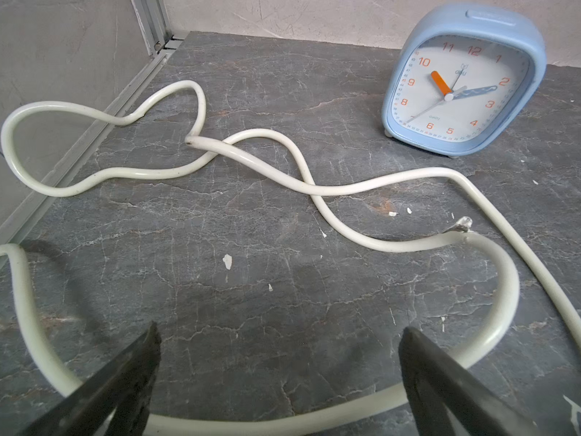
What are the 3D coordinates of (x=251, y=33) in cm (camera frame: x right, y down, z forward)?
(-6.1, -26.8, 36.5)

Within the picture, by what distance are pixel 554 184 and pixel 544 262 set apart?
0.275ft

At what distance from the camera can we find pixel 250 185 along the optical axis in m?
0.20

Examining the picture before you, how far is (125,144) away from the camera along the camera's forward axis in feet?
0.72

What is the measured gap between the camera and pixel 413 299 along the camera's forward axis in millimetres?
162

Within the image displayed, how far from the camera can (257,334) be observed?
147mm

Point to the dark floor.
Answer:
(272, 264)

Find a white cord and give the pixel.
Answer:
(268, 169)

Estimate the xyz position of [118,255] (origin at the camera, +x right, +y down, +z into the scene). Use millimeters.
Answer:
(-120, 24, 166)

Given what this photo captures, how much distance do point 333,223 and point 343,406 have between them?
0.331 ft

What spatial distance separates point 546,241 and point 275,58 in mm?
324

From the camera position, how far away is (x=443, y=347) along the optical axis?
149mm

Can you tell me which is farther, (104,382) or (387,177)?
(387,177)

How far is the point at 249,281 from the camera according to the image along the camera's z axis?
163 millimetres

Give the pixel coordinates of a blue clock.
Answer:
[461, 82]

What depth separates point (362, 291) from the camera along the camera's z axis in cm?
16.3

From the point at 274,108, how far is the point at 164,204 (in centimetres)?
14.8

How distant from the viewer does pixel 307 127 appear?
24.4cm

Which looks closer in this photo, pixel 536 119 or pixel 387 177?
pixel 387 177

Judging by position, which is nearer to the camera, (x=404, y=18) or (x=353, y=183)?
(x=353, y=183)
